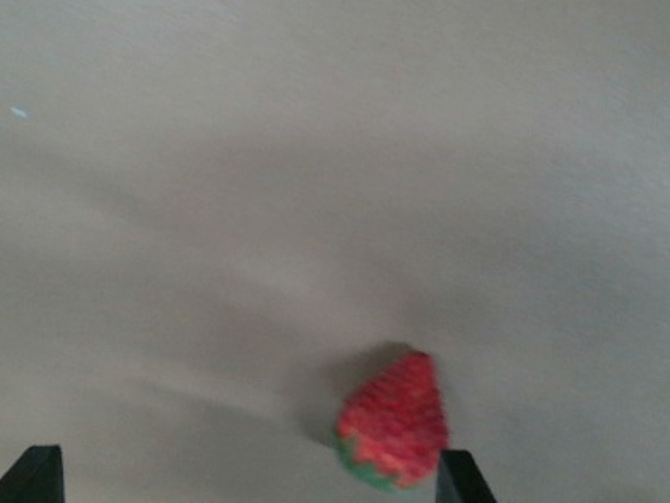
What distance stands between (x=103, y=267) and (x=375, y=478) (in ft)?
0.32

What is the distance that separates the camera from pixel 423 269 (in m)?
0.20

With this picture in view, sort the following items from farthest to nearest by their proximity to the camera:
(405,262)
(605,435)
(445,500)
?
(605,435)
(405,262)
(445,500)

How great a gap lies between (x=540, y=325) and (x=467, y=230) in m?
0.04

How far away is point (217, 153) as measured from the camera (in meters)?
0.18

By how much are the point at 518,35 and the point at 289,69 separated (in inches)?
2.48

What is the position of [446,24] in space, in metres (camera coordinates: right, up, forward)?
(0.030, 0.061, 0.178)

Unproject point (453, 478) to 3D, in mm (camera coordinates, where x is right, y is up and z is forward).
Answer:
(24, -46, 138)

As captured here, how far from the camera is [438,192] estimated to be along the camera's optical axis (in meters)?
0.19

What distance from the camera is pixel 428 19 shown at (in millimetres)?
177

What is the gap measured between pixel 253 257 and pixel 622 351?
117 millimetres

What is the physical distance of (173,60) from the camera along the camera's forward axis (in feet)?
0.58

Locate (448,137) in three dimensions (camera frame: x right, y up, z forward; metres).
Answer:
(0.032, 0.032, 0.187)

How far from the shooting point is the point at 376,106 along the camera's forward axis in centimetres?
18.3

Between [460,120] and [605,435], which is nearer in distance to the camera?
[460,120]

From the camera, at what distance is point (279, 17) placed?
175 millimetres

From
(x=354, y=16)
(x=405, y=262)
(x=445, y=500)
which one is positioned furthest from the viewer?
(x=405, y=262)

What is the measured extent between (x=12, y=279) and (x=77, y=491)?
7.2 cm

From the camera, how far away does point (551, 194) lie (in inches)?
7.60

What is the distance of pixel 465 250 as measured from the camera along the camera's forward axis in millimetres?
196

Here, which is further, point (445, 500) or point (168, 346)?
point (168, 346)
